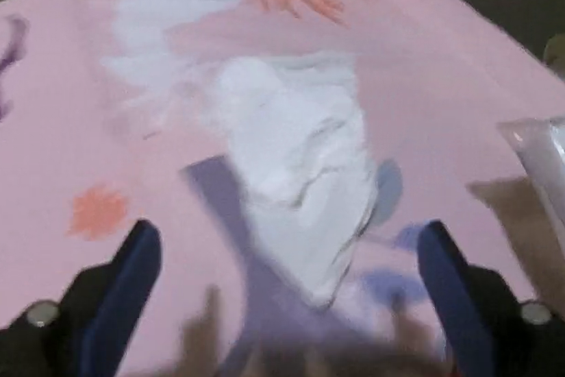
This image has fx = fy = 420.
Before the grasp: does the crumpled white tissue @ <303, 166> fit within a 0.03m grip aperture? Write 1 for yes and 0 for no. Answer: 0
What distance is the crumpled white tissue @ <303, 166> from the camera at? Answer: 218mm.
